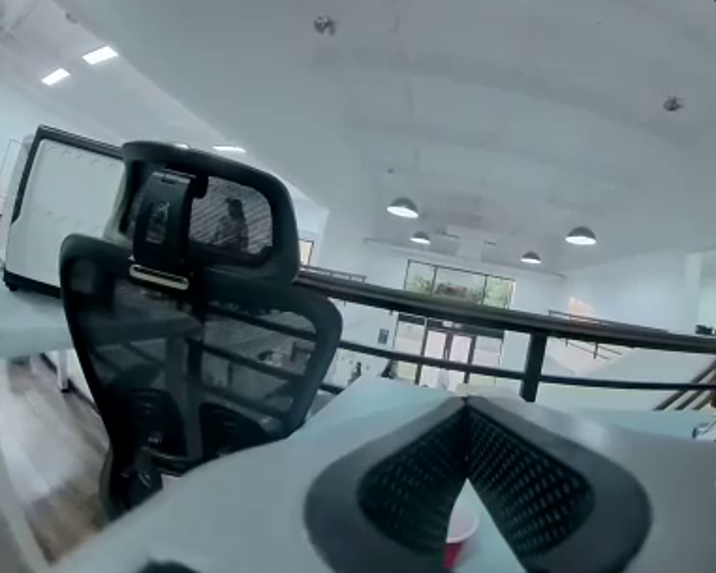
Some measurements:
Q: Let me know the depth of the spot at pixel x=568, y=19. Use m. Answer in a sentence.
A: The spot at pixel x=568, y=19 sits about 1.42 m away.
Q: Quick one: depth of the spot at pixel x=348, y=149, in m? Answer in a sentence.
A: I'd say 5.13 m.
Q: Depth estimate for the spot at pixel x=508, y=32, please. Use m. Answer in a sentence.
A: It's about 1.88 m away.
